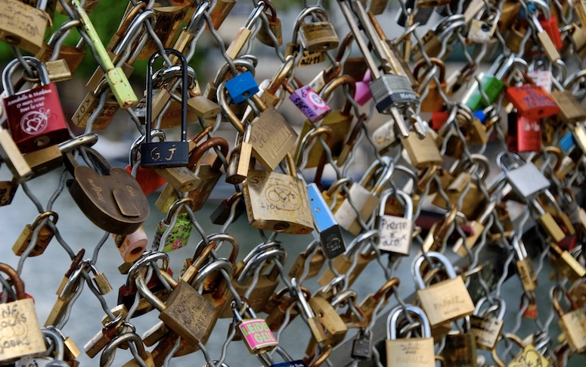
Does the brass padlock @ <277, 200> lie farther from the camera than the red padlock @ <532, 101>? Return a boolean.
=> false
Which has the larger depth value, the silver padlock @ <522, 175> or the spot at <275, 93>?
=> The silver padlock @ <522, 175>.
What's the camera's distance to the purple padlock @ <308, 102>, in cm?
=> 96.0 cm from the camera.
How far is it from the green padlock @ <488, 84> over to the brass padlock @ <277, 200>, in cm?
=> I get 37.1 cm.
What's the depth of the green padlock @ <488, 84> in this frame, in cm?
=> About 117.1 cm.
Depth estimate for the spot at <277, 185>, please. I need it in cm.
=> I'd estimate 90.5 cm.
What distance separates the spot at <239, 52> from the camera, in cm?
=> I'd say 89.7 cm.
